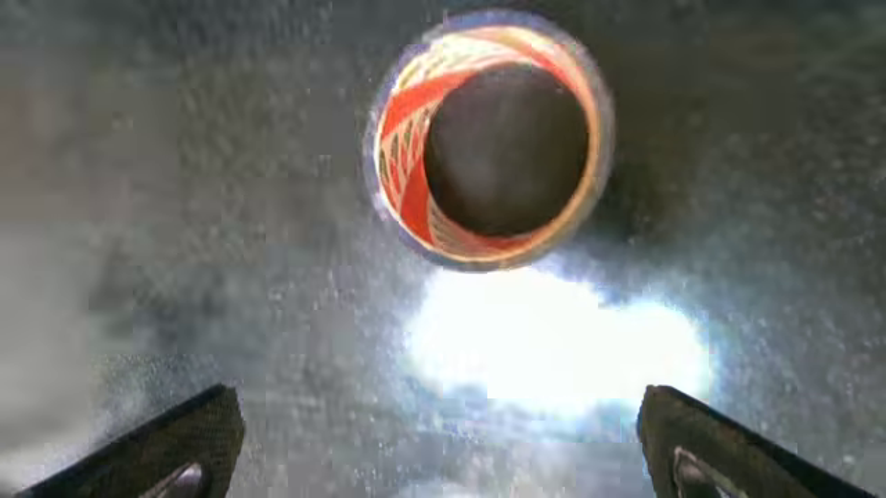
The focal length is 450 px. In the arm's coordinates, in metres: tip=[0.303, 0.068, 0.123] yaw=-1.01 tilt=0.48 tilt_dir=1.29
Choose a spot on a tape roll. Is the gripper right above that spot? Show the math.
Tape roll: at (493, 139)
Spot straight below the gripper: (528, 286)
Offset right in the picture ≈ -0.019 m
Offset up in the picture ≈ 0.067 m
Picture right, in the arm's axes = (cos(yaw), sin(yaw)) = (cos(-1.01), sin(-1.01)) = (0.532, -0.847)
Picture up, in the arm's axes = (-sin(yaw), cos(yaw)) = (0.847, 0.532)
Move = offset right * picture right + offset up * picture up = -0.019 * (0.532, -0.847) + 0.067 * (0.847, 0.532) = (0.047, 0.052) m
Goal = tip + move = (0.303, 0.068) + (0.047, 0.052) = (0.350, 0.120) m
Distance to move = sqrt(0.047^2 + 0.052^2) = 0.070 m
Lined up (within 0.02 m)? 0.070 >= 0.02, so no
